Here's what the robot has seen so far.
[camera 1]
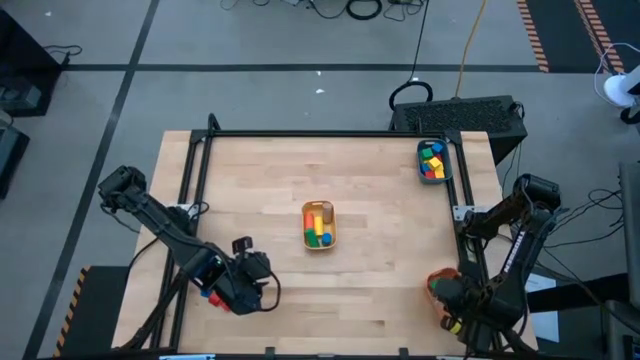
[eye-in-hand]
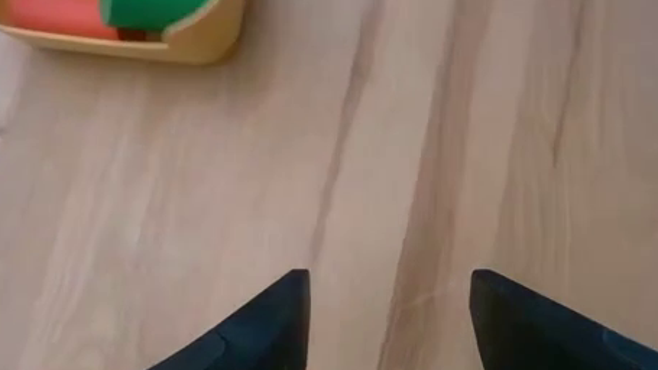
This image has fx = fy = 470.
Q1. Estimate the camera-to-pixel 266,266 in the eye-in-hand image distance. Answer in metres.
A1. 0.248 m

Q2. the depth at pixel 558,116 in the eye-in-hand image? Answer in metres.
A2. 0.254 m

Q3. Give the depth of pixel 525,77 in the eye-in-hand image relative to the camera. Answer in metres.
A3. 0.259 m

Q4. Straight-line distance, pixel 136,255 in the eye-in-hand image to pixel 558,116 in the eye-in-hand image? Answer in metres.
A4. 0.241 m

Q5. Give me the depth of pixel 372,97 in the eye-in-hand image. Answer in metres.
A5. 0.262 m

